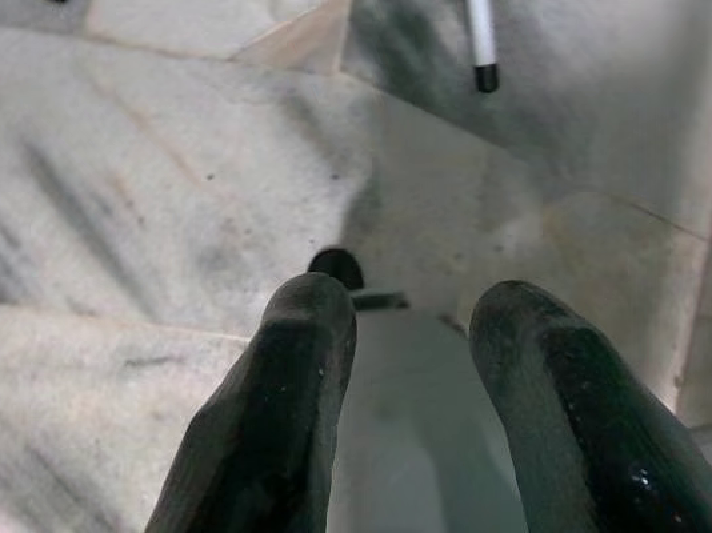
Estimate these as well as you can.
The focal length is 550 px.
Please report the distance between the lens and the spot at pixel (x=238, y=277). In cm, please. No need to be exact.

The depth is 63 centimetres.

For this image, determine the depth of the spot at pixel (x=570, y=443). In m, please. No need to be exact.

Somewhere near 0.06 metres.

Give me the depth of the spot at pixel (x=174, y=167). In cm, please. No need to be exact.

Its depth is about 62 centimetres.

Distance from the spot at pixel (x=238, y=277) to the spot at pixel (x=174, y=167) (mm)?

roughly 146 millimetres

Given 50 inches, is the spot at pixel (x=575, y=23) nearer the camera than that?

Yes.

